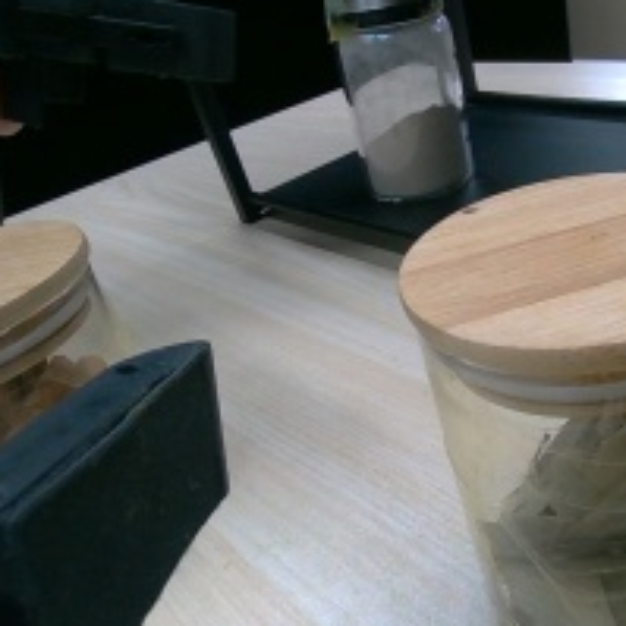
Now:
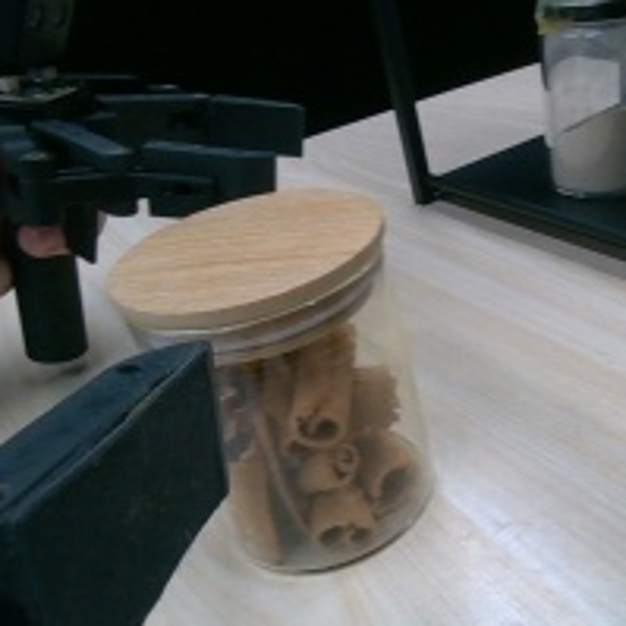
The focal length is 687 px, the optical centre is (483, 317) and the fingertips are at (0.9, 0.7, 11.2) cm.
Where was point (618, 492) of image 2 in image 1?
[383, 499]
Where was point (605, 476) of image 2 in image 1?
[381, 483]
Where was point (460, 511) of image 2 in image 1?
[225, 538]
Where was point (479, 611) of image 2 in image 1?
out of view
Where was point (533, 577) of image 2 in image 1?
[284, 598]
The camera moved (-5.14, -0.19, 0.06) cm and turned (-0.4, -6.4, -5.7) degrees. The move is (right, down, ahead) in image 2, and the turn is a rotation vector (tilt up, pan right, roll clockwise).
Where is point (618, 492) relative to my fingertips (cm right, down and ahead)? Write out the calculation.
In image 1: (383, 499)
Lens distortion: small
With the camera's turn undone = (383, 499) rotated by (0.4, 6.4, 5.7) degrees = (443, 485)
Shift in x = 443 - 618 = -175 px
Pixels from centre = 443 - 483 = -40 px
Depth = (focal length · move right - pixels from centre · move ahead) / shift = (687 · (-5.14) - (-40) · 0.06) / (-175) = (-3531.18 - (-2.4)) / (-175) = -3528.78 / (-175) = 20.2 cm
Right of the camera = (x - centre x) · depth / focal length = (618 - 483) · 20.2 / 687 = 4.0 cm
Down from the camera = (y - centre y) · depth / focal length = (492 - 317) · 20.2 / 687 = 5.1 cm
From the fingertips = (right, down, depth) - fingertips = (4.0, 5.1, 20.2) - (0.9, 0.7, 11.2) = (3.1, 4.4, 9.0) cm
Is that point where the fingertips would close? no
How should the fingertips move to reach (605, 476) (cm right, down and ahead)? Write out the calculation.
In image 1: (381, 483)
Lens distortion: small
With the camera's turn undone = (381, 483) rotated by (0.4, 6.4, 5.7) degrees = (443, 469)
Shift in x = 443 - 605 = -162 px
Pixels from centre = 443 - 483 = -40 px
Depth = (focal length · move right - pixels from centre · move ahead) / shift = (687 · (-5.14) - (-40) · 0.06) / (-162) = (-3531.18 - (-2.4)) / (-162) = -3528.78 / (-162) = 21.8 cm
Right of the camera = (x - centre x) · depth / focal length = (605 - 483) · 21.8 / 687 = 3.9 cm
Down from the camera = (y - centre y) · depth / focal length = (476 - 317) · 21.8 / 687 = 5.0 cm
From the fingertips = (right, down, depth) - fingertips = (3.9, 5.0, 21.8) - (0.9, 0.7, 11.2) = (3.0, 4.3, 10.6) cm
Is that point where the fingertips would close? no
